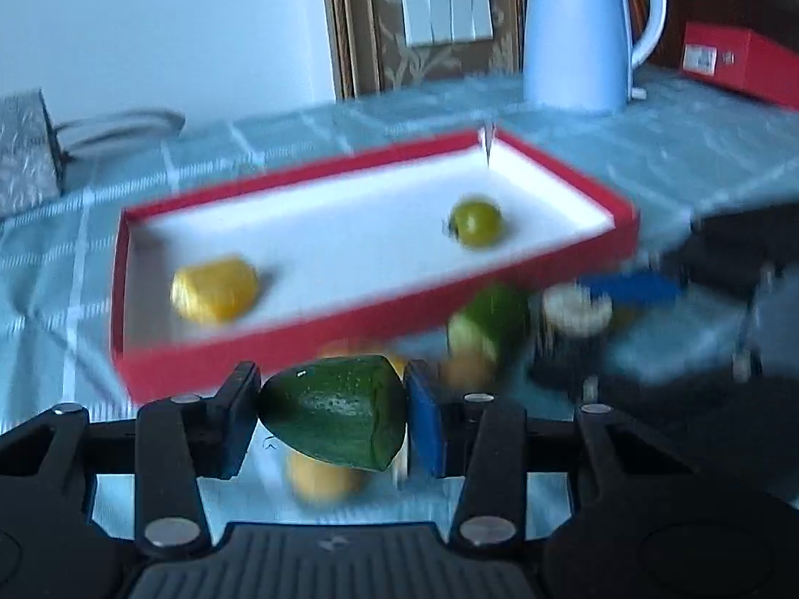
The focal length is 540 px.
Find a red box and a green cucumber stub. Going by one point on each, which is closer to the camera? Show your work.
Red box: at (734, 59), depth ~ 63.5 cm
Green cucumber stub: at (339, 410), depth ~ 12.5 cm
Comparison: 12.5 < 63.5
Answer: green cucumber stub
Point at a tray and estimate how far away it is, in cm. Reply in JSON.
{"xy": [347, 241], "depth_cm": 37.2}
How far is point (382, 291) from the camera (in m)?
0.317
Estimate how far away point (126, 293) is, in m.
0.319
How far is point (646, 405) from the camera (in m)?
0.158
